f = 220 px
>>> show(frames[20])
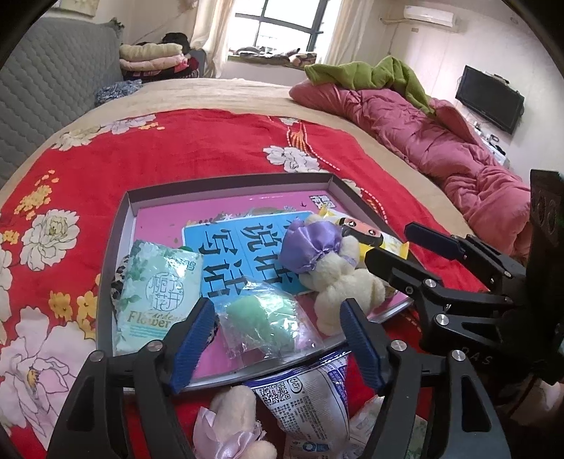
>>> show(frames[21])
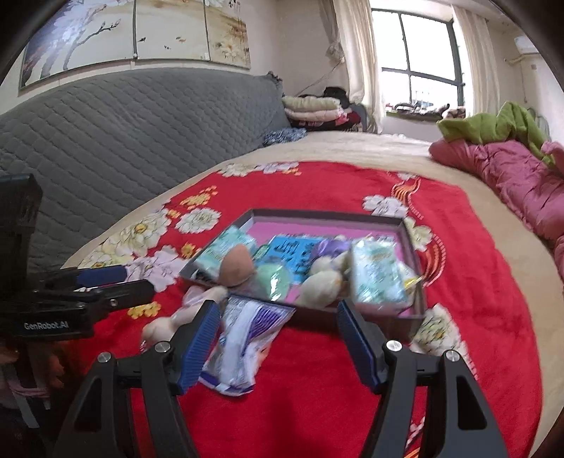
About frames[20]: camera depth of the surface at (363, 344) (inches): 3.1
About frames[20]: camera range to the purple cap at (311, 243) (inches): 7.3
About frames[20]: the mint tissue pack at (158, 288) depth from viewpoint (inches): 4.5
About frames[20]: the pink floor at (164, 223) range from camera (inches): 9.0
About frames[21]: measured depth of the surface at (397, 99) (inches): 93.6
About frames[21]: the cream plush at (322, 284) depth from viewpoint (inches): 8.5
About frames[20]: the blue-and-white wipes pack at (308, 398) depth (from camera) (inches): 3.8
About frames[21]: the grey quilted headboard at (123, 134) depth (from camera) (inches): 20.5
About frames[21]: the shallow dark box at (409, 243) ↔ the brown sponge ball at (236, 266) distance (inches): 9.9
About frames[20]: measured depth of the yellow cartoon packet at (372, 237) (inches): 8.6
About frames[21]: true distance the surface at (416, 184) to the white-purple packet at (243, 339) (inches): 23.5
